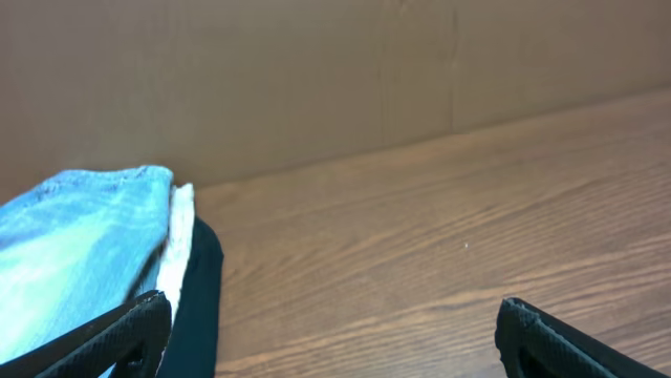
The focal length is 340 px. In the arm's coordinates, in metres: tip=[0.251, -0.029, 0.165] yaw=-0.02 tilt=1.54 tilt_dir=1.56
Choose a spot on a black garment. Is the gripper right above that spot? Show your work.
Black garment: at (190, 356)
Going straight down, the gripper lands: below the picture
Gap right in the picture: about -0.148 m
Gap up in the picture: about 0.122 m
Picture right, in the arm's axes = (cos(yaw), sin(yaw)) = (cos(-0.02), sin(-0.02)) = (1.000, -0.020)
Picture up, in the arm's axes = (-sin(yaw), cos(yaw)) = (0.020, 1.000)
Move = gap right * picture right + gap up * picture up = -0.148 * (1.000, -0.020) + 0.122 * (0.020, 1.000) = (-0.146, 0.125) m
New position = tip + move = (0.251, -0.029) + (-0.146, 0.125) = (0.105, 0.096) m
Length of the move = sqrt((-0.146)^2 + 0.125^2) = 0.192 m
Lined up (within 0.02 m)? 0.192 >= 0.02, so no
